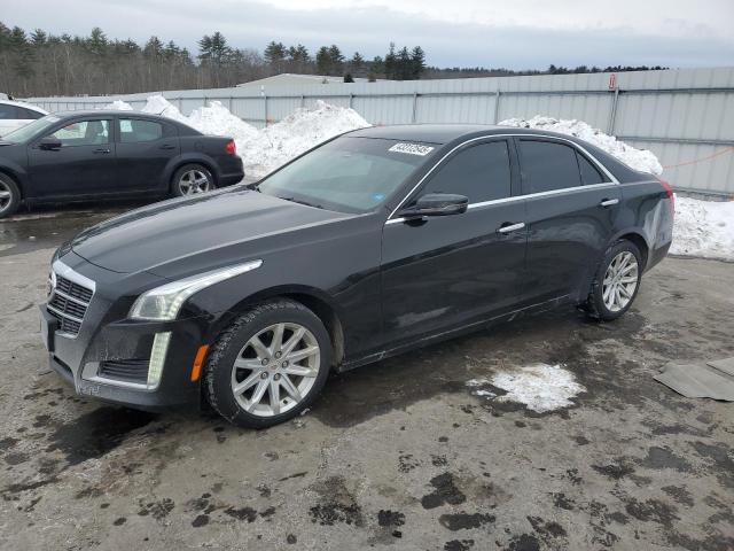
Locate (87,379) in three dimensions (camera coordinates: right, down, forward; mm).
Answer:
(-1420, 528, 2973)

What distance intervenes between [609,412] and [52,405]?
3.35 meters

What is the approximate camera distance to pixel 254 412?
3186mm

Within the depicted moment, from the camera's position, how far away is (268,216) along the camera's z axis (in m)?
3.63

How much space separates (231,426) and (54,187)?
273 inches

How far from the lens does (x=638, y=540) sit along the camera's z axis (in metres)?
2.51

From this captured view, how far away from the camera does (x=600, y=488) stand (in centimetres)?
285

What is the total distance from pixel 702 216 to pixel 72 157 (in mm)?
9598

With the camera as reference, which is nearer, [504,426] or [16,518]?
[16,518]

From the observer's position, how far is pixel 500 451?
3123 millimetres

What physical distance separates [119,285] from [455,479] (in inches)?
76.0

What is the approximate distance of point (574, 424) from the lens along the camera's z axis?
3.43 m

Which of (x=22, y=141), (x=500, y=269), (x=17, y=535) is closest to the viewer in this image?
(x=17, y=535)

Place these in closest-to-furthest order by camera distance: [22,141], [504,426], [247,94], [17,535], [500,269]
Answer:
[17,535]
[504,426]
[500,269]
[22,141]
[247,94]

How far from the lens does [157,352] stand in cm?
288

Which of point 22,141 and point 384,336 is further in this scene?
point 22,141

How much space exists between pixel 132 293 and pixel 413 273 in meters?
1.63

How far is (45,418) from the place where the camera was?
332cm

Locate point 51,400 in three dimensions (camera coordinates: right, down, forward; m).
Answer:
(-1.90, 0.75, 3.52)

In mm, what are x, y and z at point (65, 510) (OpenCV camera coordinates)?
(-1327, 1034, 2576)

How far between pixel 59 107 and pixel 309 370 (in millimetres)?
48018

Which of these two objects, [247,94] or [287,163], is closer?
[287,163]

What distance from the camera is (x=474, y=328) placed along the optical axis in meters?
4.10
